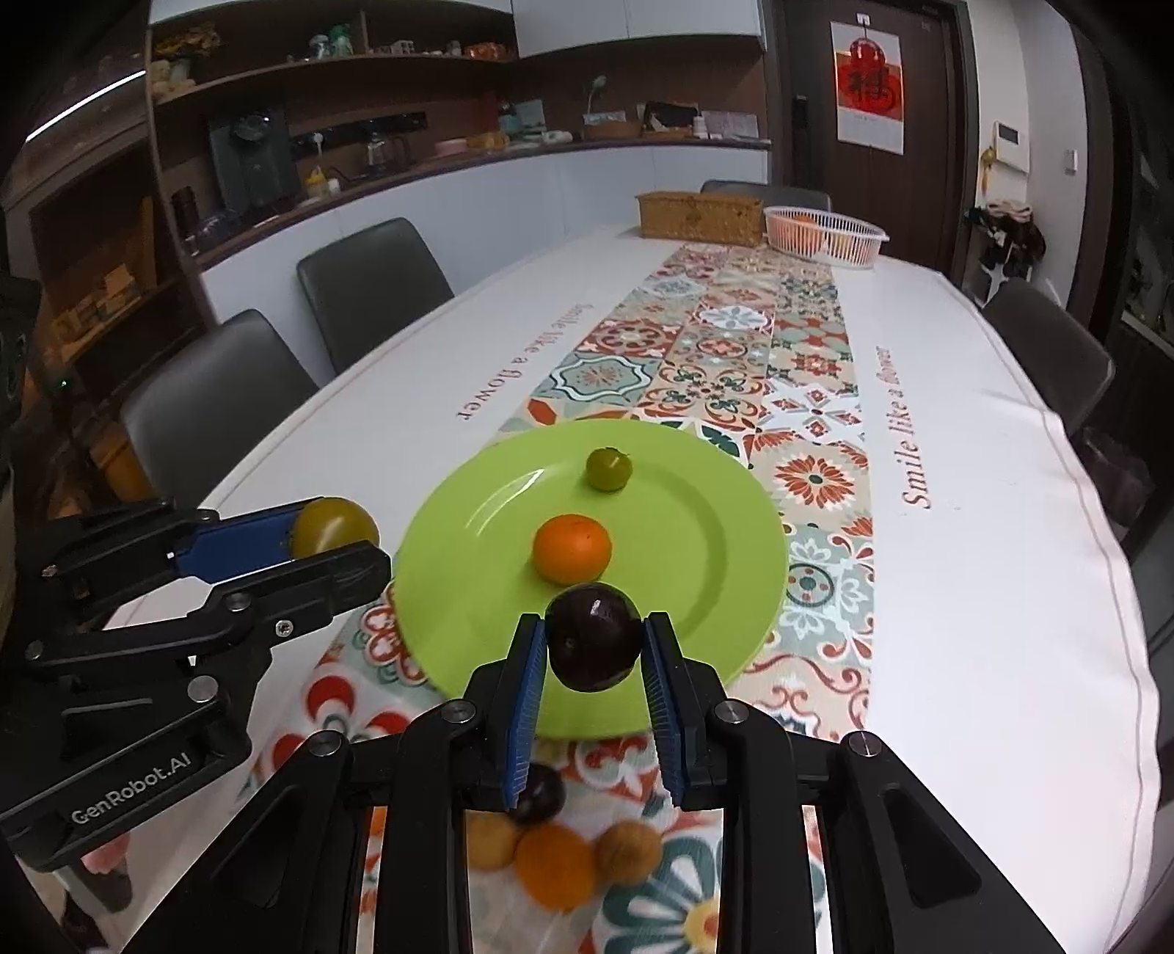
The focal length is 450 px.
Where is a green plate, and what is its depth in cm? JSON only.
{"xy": [698, 544], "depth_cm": 25.5}
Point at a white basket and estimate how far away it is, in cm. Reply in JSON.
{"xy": [808, 233], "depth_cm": 65.9}
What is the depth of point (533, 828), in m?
0.142
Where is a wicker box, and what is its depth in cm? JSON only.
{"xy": [731, 220], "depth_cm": 75.0}
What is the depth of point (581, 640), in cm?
11.1
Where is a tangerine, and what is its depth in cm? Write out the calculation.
Location: (572, 544)
Edges: (532, 549), (611, 549)
Size in pixels = 611 - 532 = 79 px
Real size ≈ 4.1 cm
Distance = focal length * real size / size in pixels = 450 * 4.1 / 79 = 23.4 cm
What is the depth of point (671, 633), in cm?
10.7
